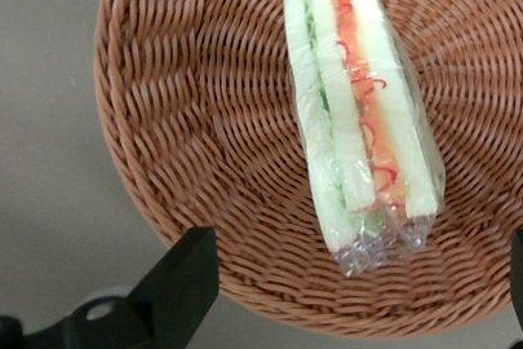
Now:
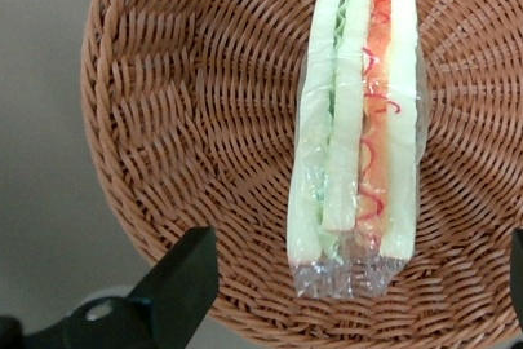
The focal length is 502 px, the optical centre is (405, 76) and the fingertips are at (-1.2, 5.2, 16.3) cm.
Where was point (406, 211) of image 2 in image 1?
[418, 171]
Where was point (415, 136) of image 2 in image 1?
[406, 102]
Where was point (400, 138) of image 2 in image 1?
[394, 109]
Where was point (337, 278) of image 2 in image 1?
[374, 252]
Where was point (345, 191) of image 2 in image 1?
[355, 171]
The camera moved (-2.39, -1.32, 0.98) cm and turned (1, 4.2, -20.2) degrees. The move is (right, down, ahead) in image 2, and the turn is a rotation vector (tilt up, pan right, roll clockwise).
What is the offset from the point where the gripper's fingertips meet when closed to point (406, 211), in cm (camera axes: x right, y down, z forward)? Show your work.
Match in image 1: (418, 171)
Lens distortion: small
With the camera's turn undone = (418, 171) rotated by (-1, -4.2, 20.2) degrees = (347, 172)
Disparity in x = 347 - 406 = -59 px
Pixels from centre = 347 - 405 = -58 px
Depth = (focal length · move right - pixels from centre · move ahead) / disparity = (502 · (-2.39) - (-58) · 0.98) / (-59) = (-1199.78 - (-56.84)) / (-59) = -1142.94 / (-59) = 19.4 cm
Right of the camera = (x - centre x) · depth / focal length = (406 - 405) · 19.4 / 502 = 0.0 cm
Down from the camera = (y - centre y) · depth / focal length = (211 - 76) · 19.4 / 502 = 5.2 cm
From the fingertips = (right, down, depth) - fingertips = (0.0, 5.2, 19.4) - (-1.2, 5.2, 16.3) = (1.2, 0.0, 3.1) cm
Between the fingers? no
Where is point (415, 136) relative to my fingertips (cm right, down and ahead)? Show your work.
Match in image 1: (406, 102)
Lens distortion: small
With the camera's turn undone = (406, 102) rotated by (-1, -4.2, 20.2) degrees = (359, 103)
Disparity in x = 359 - 415 = -56 px
Pixels from centre = 359 - 405 = -46 px
Depth = (focal length · move right - pixels from centre · move ahead) / disparity = (502 · (-2.39) - (-46) · 0.98) / (-56) = (-1199.78 - (-45.08)) / (-56) = -1154.7 / (-56) = 20.6 cm
Right of the camera = (x - centre x) · depth / focal length = (415 - 405) · 20.6 / 502 = 0.4 cm
Down from the camera = (y - centre y) · depth / focal length = (136 - 76) · 20.6 / 502 = 2.5 cm
From the fingertips = (right, down, depth) - fingertips = (0.4, 2.5, 20.6) - (-1.2, 5.2, 16.3) = (1.6, -2.7, 4.3) cm
Between the fingers? no
